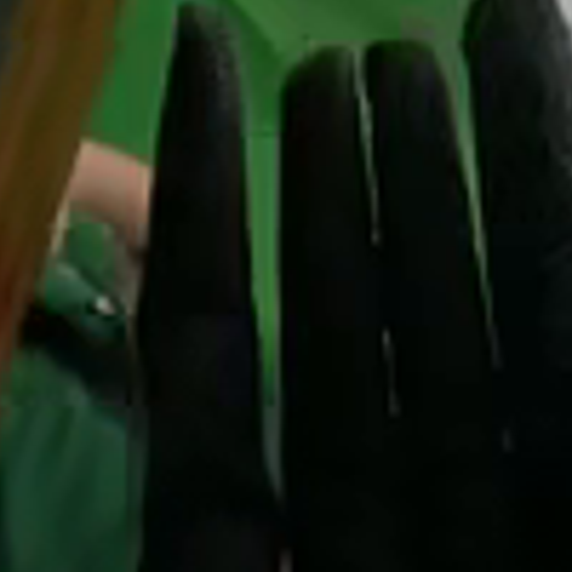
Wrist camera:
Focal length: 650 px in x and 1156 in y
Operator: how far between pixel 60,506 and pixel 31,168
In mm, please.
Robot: Just about 522 mm.
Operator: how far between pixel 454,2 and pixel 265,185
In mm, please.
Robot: Just about 499 mm.
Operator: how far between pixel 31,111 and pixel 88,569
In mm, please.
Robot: Just about 561 mm.
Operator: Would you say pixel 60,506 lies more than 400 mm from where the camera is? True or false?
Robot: True
